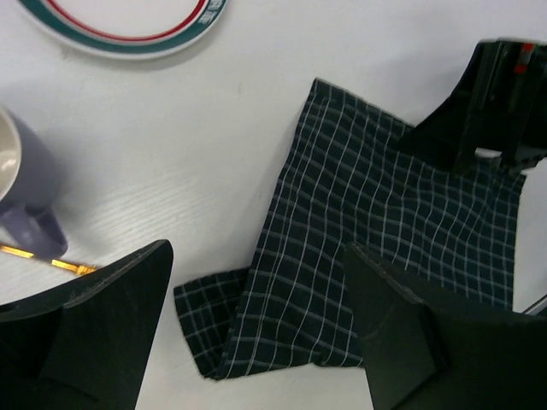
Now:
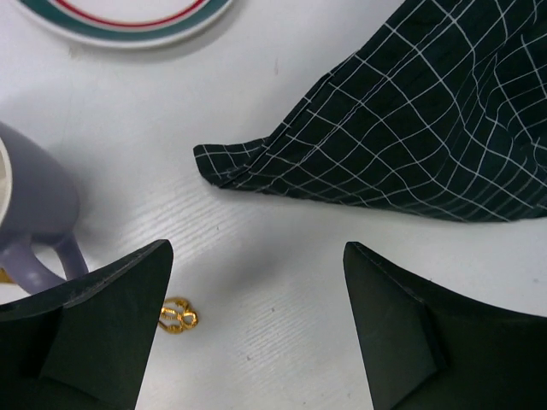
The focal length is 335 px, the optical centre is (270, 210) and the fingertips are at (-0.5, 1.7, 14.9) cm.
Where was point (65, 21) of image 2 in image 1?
[60, 28]
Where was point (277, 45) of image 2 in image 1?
[243, 71]
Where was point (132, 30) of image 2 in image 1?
[119, 42]
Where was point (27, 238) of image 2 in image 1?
[22, 208]
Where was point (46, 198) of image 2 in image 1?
[39, 176]
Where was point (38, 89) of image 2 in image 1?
[29, 81]
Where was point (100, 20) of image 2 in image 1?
[91, 30]
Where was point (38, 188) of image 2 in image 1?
[34, 167]
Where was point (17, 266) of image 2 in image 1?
[14, 227]
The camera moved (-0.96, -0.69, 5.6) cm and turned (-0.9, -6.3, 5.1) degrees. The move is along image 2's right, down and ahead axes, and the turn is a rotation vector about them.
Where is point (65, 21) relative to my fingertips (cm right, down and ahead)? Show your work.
Same point in image 1: (60, 28)
Lens distortion: small
Corrected for the turn = (60, 28) rotated by (0.9, 6.3, -5.1) degrees = (92, 49)
Parallax in y = 49 - 21 = 28 px
Pixels from centre = 49 - 210 = -161 px
Depth = (focal length * move down - pixels from centre * move ahead) / parallax = (335 * (-0.69) - (-161) * 5.6) / 28 = (-231.15 - (-901.6)) / 28 = 670.45 / 28 = 23.9 cm
Right of the camera ~ -14.8 cm
Down from the camera ~ -13.6 cm
Offset = (right, down, depth) - fingertips = (-14.8, -13.6, 23.9) - (-0.5, 1.7, 14.9) = (-14.3, -15.3, 9.0) cm
Between the fingers? no
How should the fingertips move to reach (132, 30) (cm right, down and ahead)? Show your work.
Same point in image 1: (119, 42)
Lens distortion: small
Corrected for the turn = (119, 42) rotated by (0.9, 6.3, -5.1) degrees = (147, 55)
Parallax in y = 55 - 30 = 25 px
Pixels from centre = 55 - 210 = -155 px
Depth = (focal length * move down - pixels from centre * move ahead) / parallax = (335 * (-0.69) - (-155) * 5.6) / 25 = (-231.15 - (-868)) / 25 = 636.85 / 25 = 25.5 cm
Right of the camera ~ -10.7 cm
Down from the camera ~ -13.9 cm
Offset = (right, down, depth) - fingertips = (-10.7, -13.9, 25.5) - (-0.5, 1.7, 14.9) = (-10.2, -15.6, 10.6) cm
Between the fingers? no
